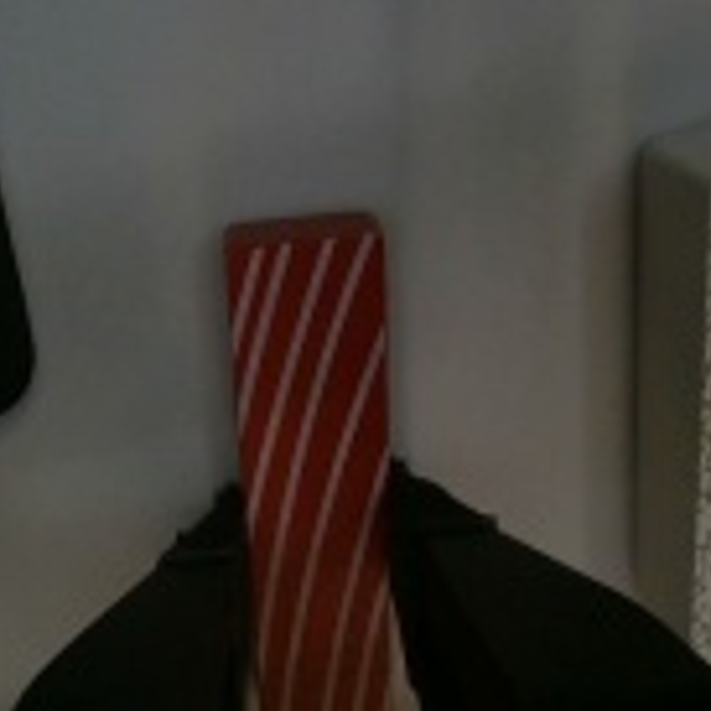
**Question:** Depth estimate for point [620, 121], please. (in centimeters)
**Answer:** 12.9

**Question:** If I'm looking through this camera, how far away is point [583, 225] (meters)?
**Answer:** 0.133

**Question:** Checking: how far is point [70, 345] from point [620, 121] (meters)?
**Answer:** 0.090

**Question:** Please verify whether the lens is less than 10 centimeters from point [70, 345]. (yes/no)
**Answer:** no

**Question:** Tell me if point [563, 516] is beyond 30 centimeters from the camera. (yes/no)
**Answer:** no

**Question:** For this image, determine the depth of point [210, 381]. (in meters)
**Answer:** 0.132

